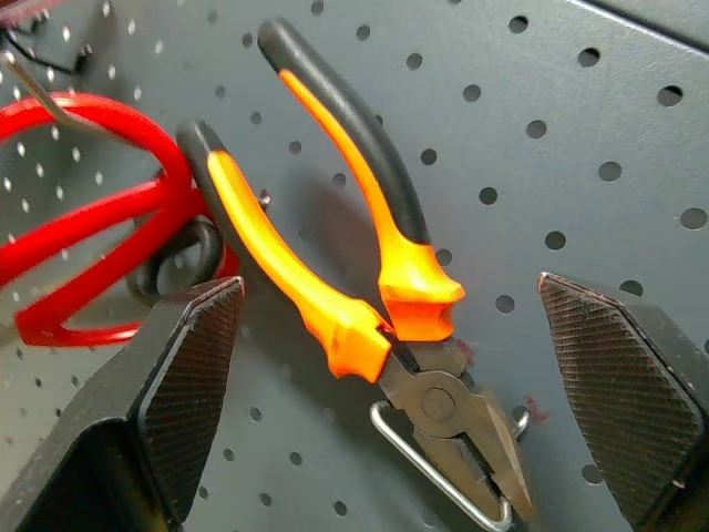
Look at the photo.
How far are the spot at pixel x=259, y=111 and the spot at pixel x=257, y=345 from each other? Answer in centimetres. No need to be exact. Leave out the unit.
10

Compared to the spot at pixel x=399, y=257, how much farther from the lens is the spot at pixel x=259, y=111? Answer in centimetres. No need to be exact. Leave out the unit.
7

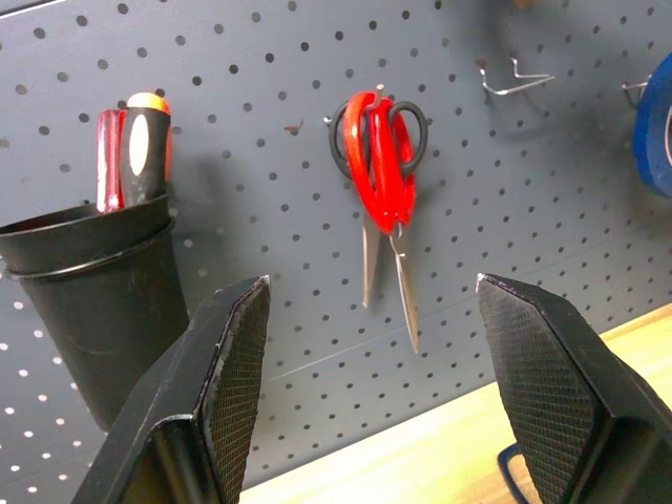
How far are the spot at pixel x=205, y=222 and the spot at pixel x=400, y=459 from each other? Answer in centimetres. No need to be exact. Leave out the unit.
26

